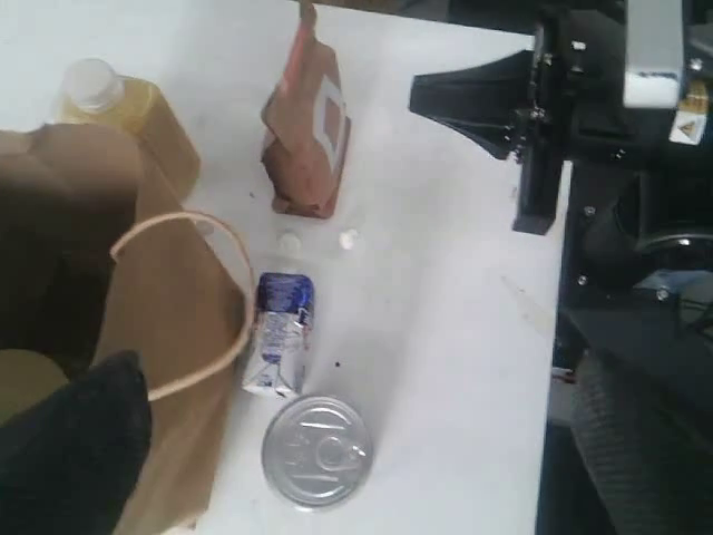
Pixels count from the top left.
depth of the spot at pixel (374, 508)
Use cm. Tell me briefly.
45.8cm.

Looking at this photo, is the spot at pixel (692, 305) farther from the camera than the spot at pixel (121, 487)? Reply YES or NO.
YES

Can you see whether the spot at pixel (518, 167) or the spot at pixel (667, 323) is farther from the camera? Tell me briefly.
The spot at pixel (518, 167) is further.

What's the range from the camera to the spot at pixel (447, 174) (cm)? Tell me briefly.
The depth is 57.5cm.

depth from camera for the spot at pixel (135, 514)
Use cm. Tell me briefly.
It's 31.3cm away.

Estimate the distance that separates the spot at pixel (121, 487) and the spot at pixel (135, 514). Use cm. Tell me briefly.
Somewhere around 24.6cm.

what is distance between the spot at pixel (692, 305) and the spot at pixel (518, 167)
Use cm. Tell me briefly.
About 20.4cm, straight-line.

